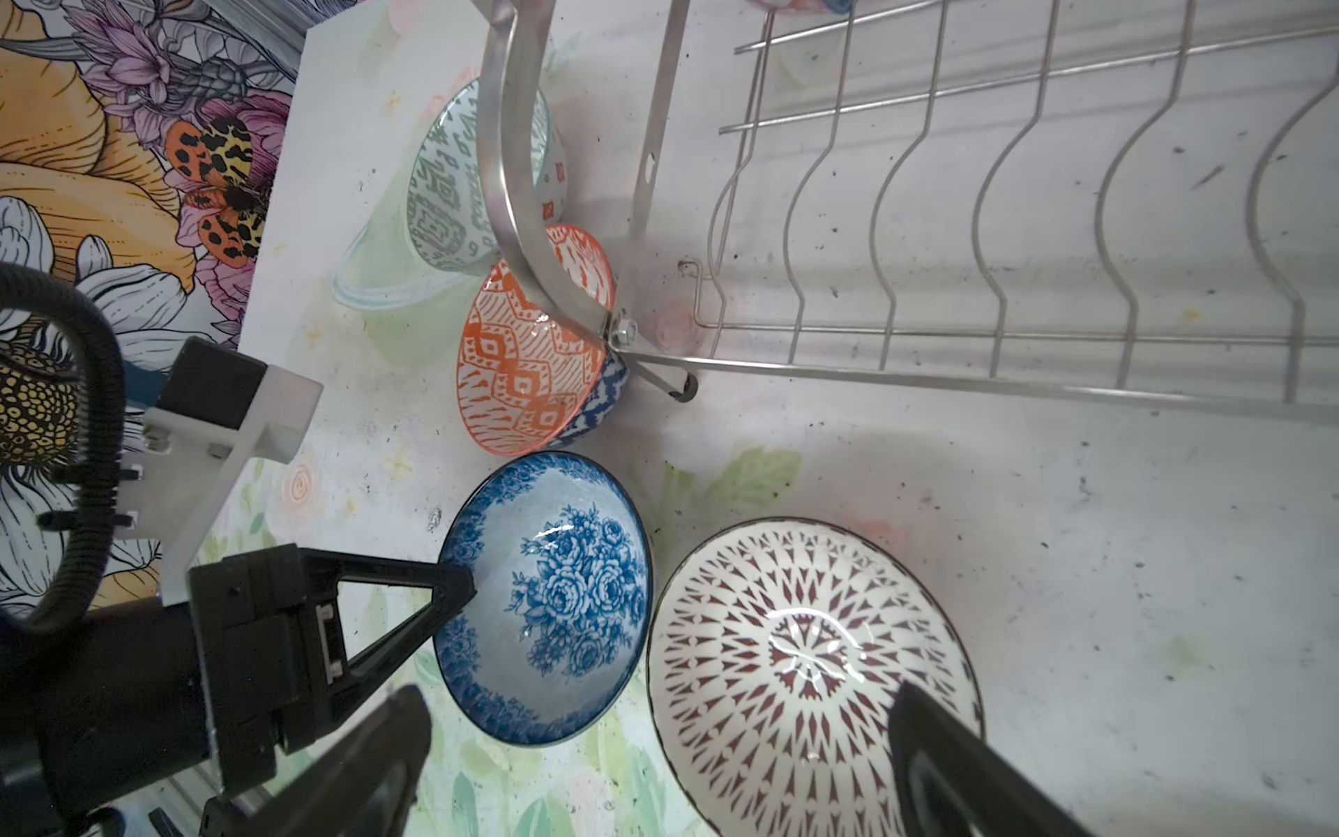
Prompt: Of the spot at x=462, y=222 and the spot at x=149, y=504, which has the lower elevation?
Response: the spot at x=462, y=222

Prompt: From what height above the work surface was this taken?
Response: 9.3 inches

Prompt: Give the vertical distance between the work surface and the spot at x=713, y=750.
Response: 1.8 inches

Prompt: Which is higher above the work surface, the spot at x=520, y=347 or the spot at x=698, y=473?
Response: the spot at x=520, y=347

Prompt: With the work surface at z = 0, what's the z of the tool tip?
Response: 5.8 inches

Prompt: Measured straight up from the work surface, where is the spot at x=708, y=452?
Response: 0.0 inches

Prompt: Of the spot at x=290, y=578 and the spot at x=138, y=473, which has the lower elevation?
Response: the spot at x=290, y=578

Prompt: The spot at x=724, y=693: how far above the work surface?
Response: 1.4 inches

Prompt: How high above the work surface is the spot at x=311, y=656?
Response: 5.3 inches

